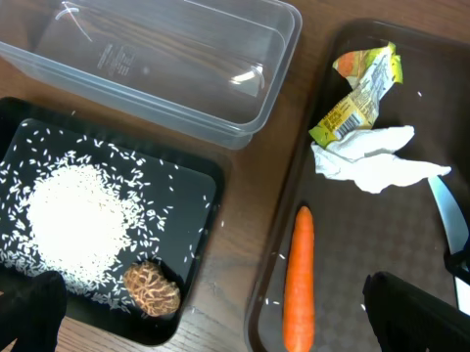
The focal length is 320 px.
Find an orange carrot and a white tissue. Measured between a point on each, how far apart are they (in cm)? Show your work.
Orange carrot: at (299, 317), depth ~ 30.2 cm
White tissue: at (357, 159), depth ~ 32.6 cm
Gap in the image plane ~ 16.5 cm
Depth gap = 32.6 - 30.2 = 2.4 cm
Distance = sqrt(gap in the image plane**2 + depth gap**2) = sqrt(16.5**2 + 2.4**2) = 16.7 cm
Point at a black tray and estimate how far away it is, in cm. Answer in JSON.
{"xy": [151, 331], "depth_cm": 32.0}
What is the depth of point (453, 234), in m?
0.336
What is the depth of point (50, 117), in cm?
37.4
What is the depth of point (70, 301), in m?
0.331
